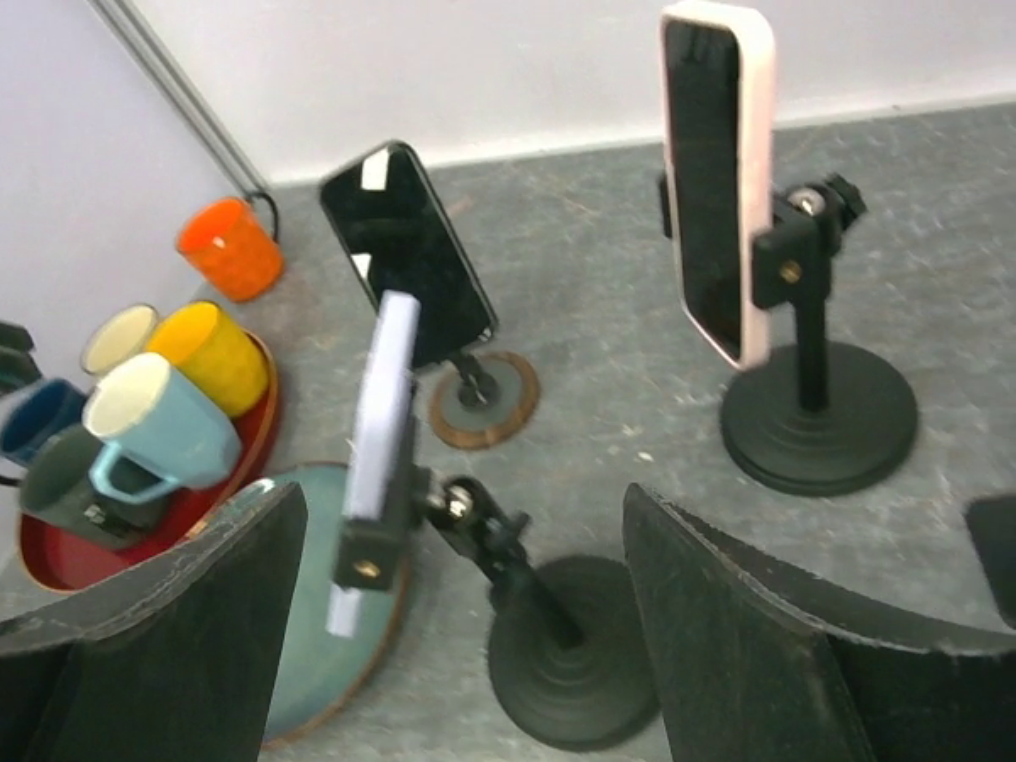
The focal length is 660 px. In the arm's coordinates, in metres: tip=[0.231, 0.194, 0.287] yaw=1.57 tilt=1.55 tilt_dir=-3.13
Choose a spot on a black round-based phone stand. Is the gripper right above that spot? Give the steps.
Black round-based phone stand: at (837, 449)
Spot straight below the gripper: (671, 752)
Gap right in the picture ≈ 0.128 m
Gap up in the picture ≈ 0.147 m
Picture right, in the arm's axes = (cos(yaw), sin(yaw)) = (cos(1.57), sin(1.57)) = (0.001, 1.000)
Picture up, in the arm's axes = (-sin(yaw), cos(yaw)) = (-1.000, 0.001)
Move = gap right × picture right + gap up × picture up = 0.128 × (0.001, 1.000) + 0.147 × (-1.000, 0.001) = (-0.147, 0.128) m
Goal = tip + move = (0.231, 0.194) + (-0.147, 0.128) = (0.084, 0.322) m
Distance to move = √((-0.147)² + 0.128²) = 0.195 m
Lined up (within 0.02 m)? 0.195 ≥ 0.02, so no
